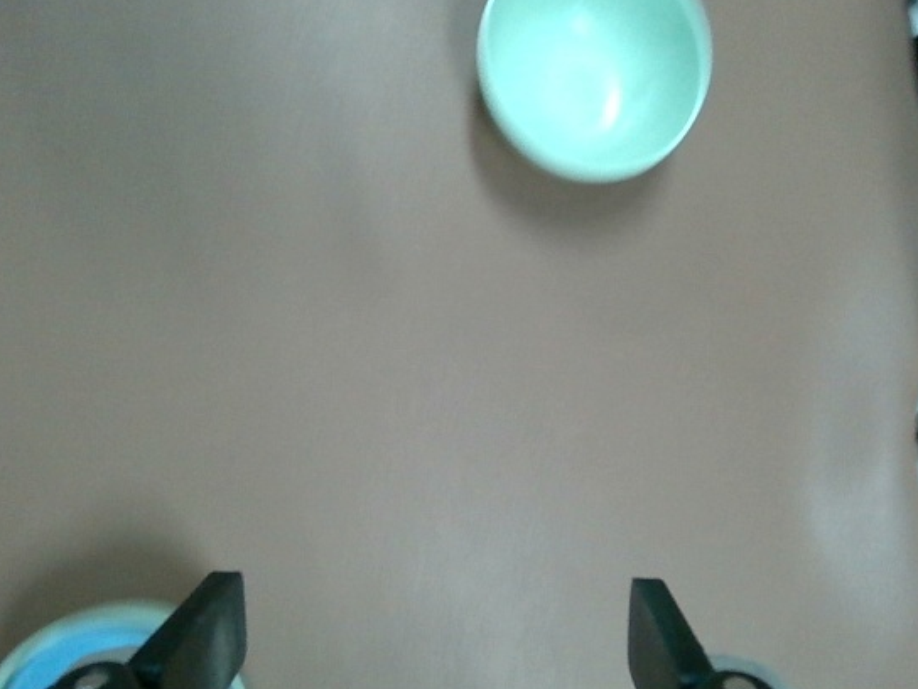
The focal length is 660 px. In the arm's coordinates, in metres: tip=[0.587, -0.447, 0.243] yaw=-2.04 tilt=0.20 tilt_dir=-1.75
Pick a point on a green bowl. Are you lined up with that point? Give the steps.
Green bowl: at (593, 37)
Where the gripper would land: (389, 455)
Gap right in the image ≈ 0.130 m
Gap up in the image ≈ 0.255 m
Image right, in the arm's axes = (cos(yaw), sin(yaw)) = (cos(-2.04), sin(-2.04)) = (-0.452, -0.892)
Image up, in the arm's axes = (-sin(yaw), cos(yaw)) = (0.892, -0.452)
Move = gap right * image right + gap up * image up = 0.130 * (-0.452, -0.892) + 0.255 * (0.892, -0.452) = (0.169, -0.231) m
Target = tip + move = (0.587, -0.447) + (0.169, -0.231) = (0.756, -0.678) m
Distance to move = sqrt(0.169^2 + (-0.231)^2) = 0.286 m
Lined up (within 0.02 m)? 0.286 >= 0.02, so no
